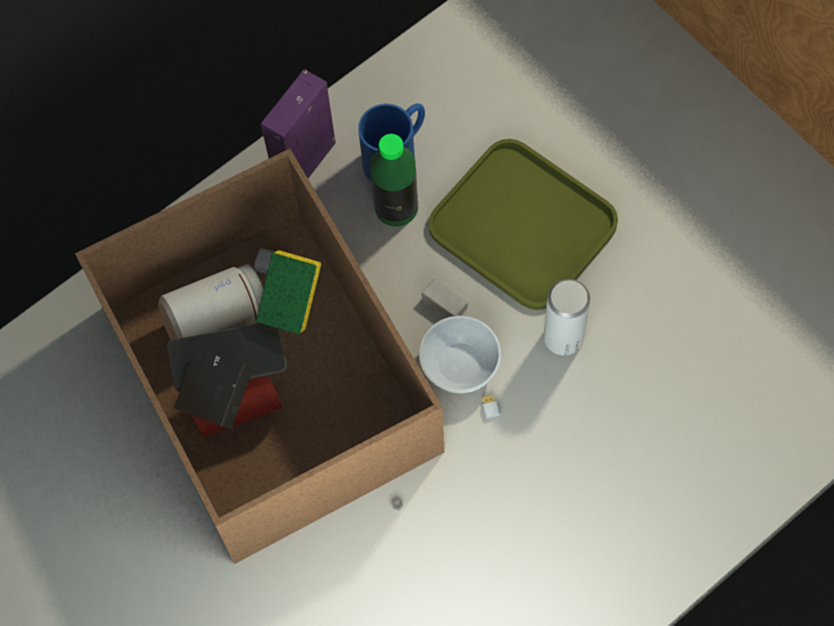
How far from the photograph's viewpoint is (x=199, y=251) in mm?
2225

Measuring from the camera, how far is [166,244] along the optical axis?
2.162 metres

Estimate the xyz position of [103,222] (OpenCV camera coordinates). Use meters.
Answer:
(-0.499, -0.144, 2.673)

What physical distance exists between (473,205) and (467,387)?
26.7 cm

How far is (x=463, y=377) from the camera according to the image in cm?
218.0

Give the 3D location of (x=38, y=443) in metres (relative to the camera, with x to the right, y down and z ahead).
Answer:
(-0.489, 0.168, 2.165)

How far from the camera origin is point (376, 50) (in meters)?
2.877

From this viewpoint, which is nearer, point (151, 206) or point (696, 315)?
point (696, 315)

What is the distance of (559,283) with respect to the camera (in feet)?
6.845

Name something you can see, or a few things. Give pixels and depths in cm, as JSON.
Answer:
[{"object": "bottle", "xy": [394, 182], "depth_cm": 215.7}, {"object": "bowl", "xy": [459, 354], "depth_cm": 219.3}]

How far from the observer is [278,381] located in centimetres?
218.6

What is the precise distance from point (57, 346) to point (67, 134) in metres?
0.362

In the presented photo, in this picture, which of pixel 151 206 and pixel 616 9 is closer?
pixel 616 9

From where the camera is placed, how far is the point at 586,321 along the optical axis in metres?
2.131

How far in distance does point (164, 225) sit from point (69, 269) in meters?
0.638

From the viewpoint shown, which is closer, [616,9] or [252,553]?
[252,553]

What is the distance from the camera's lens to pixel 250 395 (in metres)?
2.098

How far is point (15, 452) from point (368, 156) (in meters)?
0.601
